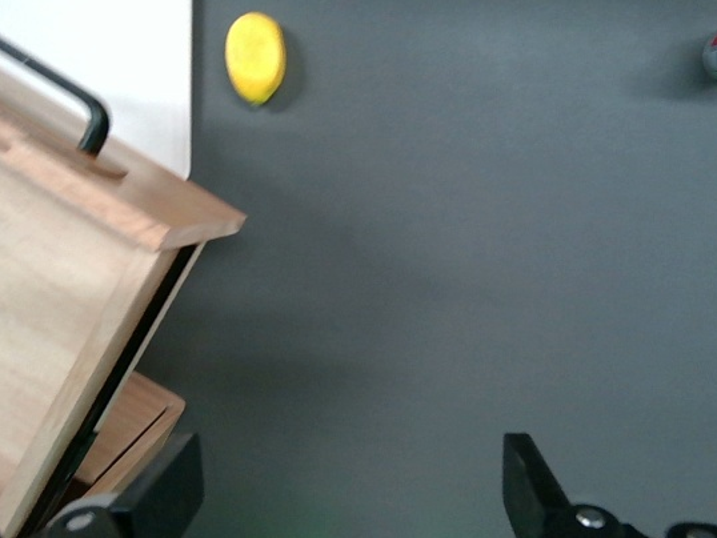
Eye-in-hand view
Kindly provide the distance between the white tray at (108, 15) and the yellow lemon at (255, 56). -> Straight line: 172 mm.
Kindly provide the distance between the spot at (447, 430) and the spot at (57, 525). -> Straight line: 554 mm.
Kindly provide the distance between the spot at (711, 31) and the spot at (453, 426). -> Straight line: 507 mm.
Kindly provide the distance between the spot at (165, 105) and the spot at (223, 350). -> Straight line: 279 mm.
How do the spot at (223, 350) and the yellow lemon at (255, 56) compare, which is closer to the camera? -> The yellow lemon at (255, 56) is closer to the camera.
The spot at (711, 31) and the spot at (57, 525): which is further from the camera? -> The spot at (711, 31) is more distant.
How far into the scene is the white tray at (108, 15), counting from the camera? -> I'd say 536 mm.
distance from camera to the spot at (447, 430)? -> I'd estimate 610 mm.
